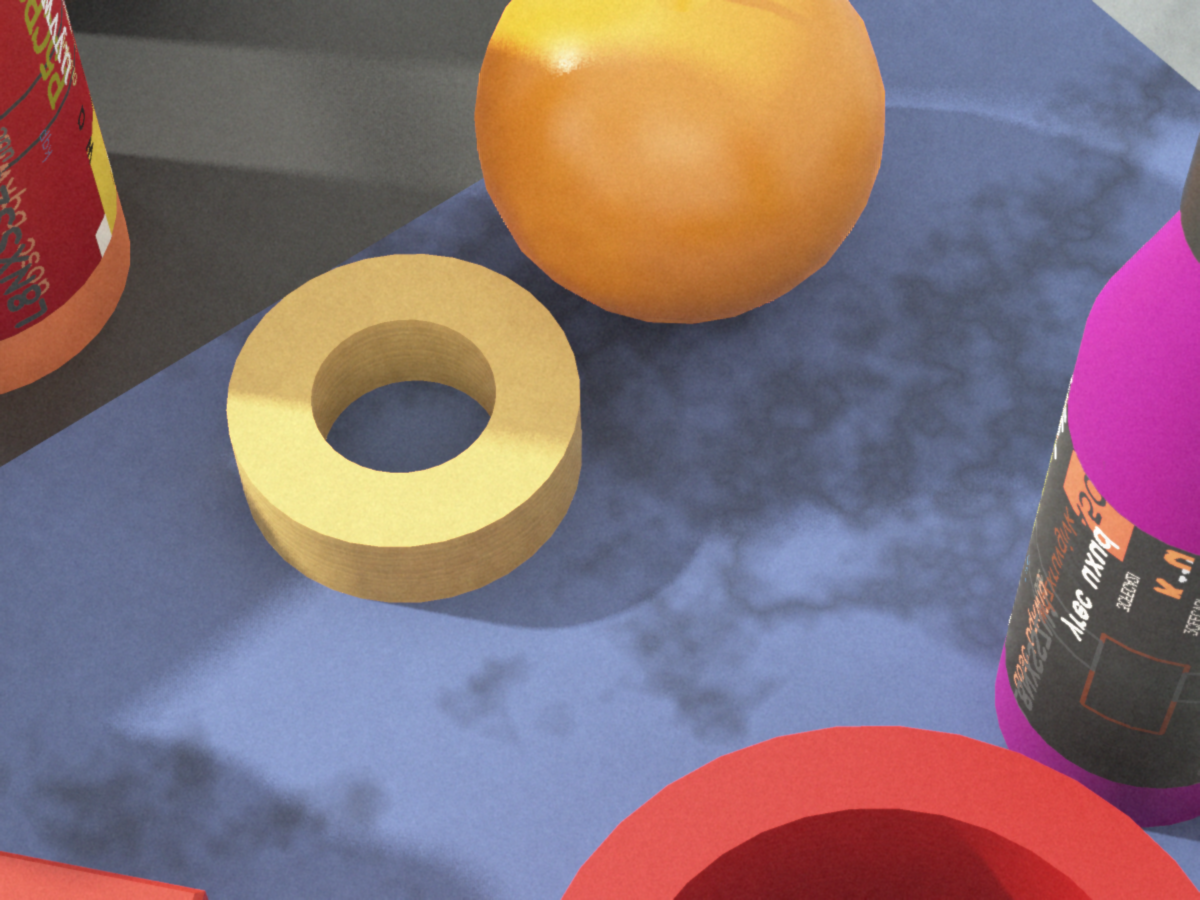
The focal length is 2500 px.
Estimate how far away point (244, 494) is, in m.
0.443
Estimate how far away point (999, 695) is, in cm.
41.4
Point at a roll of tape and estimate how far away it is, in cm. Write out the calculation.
Position in the image: (371, 349)
Opposite edges: (230, 435), (580, 421)
Span in the image = sqrt((580 - 230)^2 + (435 - 421)^2) = 350 px
True span: about 6.0 cm
Distance from the camera = focal length * true span / span in the image = 2500 * 6.0 / 350 = 42.9 cm
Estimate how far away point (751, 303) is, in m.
0.437
